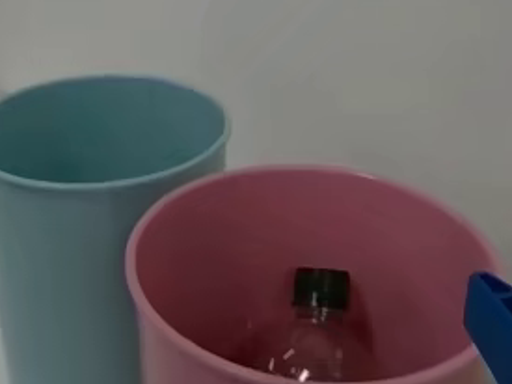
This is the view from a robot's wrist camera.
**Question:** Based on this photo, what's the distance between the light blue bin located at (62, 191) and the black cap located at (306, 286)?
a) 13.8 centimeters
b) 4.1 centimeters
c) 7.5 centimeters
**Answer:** a

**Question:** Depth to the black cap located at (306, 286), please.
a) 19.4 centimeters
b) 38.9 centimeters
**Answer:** b

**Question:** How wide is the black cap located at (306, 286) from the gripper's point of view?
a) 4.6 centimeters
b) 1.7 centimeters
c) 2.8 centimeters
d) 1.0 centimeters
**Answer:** c

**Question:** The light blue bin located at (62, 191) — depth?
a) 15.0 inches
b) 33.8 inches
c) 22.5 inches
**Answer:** a

